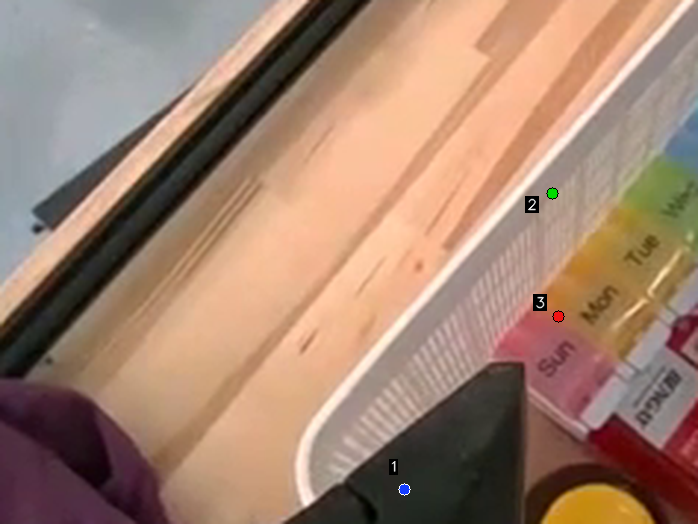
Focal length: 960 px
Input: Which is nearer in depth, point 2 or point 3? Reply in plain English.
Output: Point 2, it seems.
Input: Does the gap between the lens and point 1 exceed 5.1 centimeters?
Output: Yep
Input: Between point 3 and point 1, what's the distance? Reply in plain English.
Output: ~34.6 centimeters
